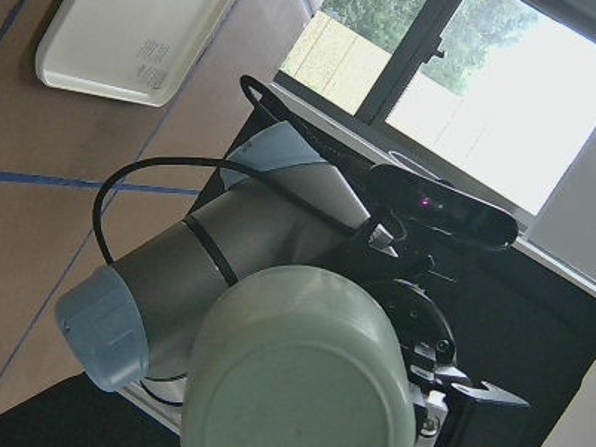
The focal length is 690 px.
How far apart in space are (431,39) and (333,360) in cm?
252.6

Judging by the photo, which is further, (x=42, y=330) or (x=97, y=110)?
(x=42, y=330)

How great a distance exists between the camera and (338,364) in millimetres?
318

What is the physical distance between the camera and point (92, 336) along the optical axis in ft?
1.405

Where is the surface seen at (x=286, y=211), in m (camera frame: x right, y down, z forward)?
(-0.008, -0.008, 0.480)

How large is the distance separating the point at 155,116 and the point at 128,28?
21.2 centimetres

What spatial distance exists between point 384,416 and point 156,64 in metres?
0.583

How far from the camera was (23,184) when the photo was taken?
0.693 meters

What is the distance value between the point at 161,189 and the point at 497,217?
2.397 ft

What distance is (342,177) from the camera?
0.496 m

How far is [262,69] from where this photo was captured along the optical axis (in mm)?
1199

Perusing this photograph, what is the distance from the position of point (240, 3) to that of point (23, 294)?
464mm

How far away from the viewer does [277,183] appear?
485mm

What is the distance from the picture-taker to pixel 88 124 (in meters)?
0.736

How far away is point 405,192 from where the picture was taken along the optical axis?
18.05 inches

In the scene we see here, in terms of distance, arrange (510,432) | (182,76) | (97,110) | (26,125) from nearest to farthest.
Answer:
1. (510,432)
2. (26,125)
3. (97,110)
4. (182,76)

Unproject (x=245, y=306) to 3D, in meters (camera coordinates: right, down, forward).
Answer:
(-0.025, 0.040, 0.340)

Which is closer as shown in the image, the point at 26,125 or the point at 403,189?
the point at 403,189

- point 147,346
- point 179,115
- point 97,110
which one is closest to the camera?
point 147,346

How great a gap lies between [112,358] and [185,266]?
7.1 cm

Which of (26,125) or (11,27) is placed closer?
(11,27)

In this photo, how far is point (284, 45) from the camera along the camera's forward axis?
1235 mm

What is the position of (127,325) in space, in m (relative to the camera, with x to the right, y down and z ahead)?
(-0.105, 0.063, 0.430)
